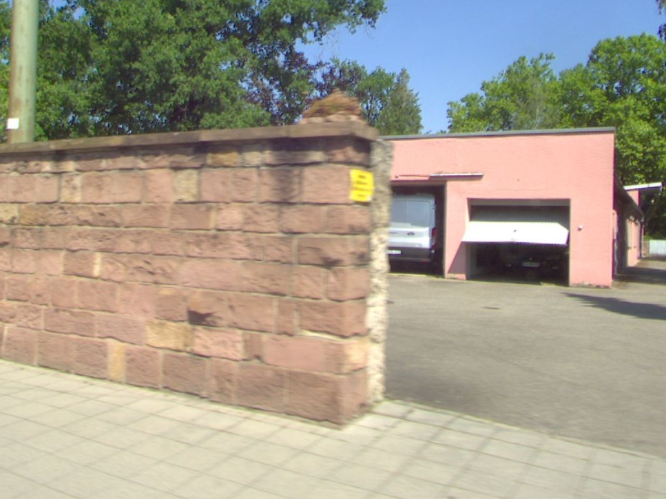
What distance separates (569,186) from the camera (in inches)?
739

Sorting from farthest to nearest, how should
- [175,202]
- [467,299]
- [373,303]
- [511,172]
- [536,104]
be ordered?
1. [536,104]
2. [511,172]
3. [467,299]
4. [373,303]
5. [175,202]

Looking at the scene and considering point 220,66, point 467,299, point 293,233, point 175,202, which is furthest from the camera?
point 220,66

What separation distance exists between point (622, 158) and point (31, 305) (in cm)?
7569

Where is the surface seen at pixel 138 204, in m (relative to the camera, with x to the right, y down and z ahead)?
(-1.58, -0.35, 5.34)

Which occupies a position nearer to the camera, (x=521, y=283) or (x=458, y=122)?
(x=521, y=283)

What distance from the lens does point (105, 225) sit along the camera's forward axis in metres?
5.48

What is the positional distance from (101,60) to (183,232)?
22101mm

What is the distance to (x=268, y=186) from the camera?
188 inches

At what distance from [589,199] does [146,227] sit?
51.4 feet

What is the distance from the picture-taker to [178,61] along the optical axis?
24.1 metres

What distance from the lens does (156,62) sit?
22.3m

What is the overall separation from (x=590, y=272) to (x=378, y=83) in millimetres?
42110

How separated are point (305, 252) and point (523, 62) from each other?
80497mm

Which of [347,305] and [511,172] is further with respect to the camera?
[511,172]

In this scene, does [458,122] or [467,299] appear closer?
[467,299]

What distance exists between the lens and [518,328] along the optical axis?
34.4ft

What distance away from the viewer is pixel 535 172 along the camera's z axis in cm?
1914

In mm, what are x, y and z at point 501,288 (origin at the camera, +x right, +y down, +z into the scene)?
(4387, 972, 18439)

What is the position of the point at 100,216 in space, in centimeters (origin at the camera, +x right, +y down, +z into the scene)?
(-194, -26, 550)

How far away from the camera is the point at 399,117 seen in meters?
50.5

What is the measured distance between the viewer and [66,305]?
5698 millimetres

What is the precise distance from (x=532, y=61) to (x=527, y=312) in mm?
73464
